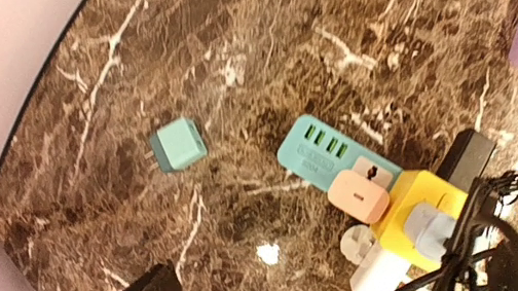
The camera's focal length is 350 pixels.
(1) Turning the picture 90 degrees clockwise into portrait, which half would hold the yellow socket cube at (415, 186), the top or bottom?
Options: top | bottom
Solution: bottom
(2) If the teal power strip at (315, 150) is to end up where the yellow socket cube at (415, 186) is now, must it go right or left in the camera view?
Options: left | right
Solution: right
